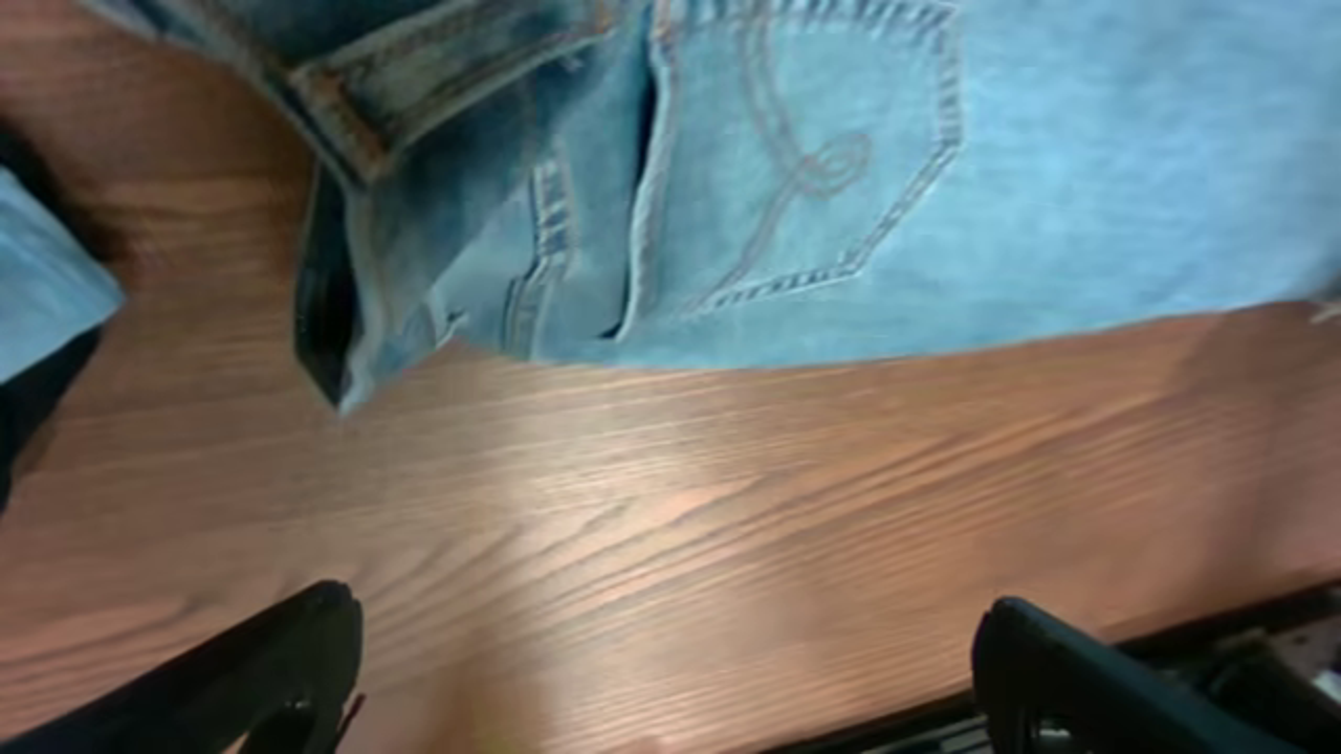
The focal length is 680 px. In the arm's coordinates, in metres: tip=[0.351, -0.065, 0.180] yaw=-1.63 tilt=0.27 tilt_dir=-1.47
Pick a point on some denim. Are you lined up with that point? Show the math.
Denim: at (872, 223)
Going straight down, the gripper lands at: (542, 275)
Gap right in the image ≈ 0.130 m
Gap up in the image ≈ 0.018 m
Image right, in the arm's axes = (cos(yaw), sin(yaw)) = (cos(-1.63), sin(-1.63)) = (-0.059, -0.998)
Image up, in the arm's axes = (-sin(yaw), cos(yaw)) = (0.998, -0.059)
Move = gap right × image right + gap up × image up = 0.130 × (-0.059, -0.998) + 0.018 × (0.998, -0.059) = (0.010, -0.131) m
New position = tip + move = (0.351, -0.065) + (0.010, -0.131) = (0.361, -0.196) m
Length of the move = √(0.010² + (-0.131)²) = 0.131 m
Lined up (within 0.02 m)? 0.131 ≥ 0.02, so no
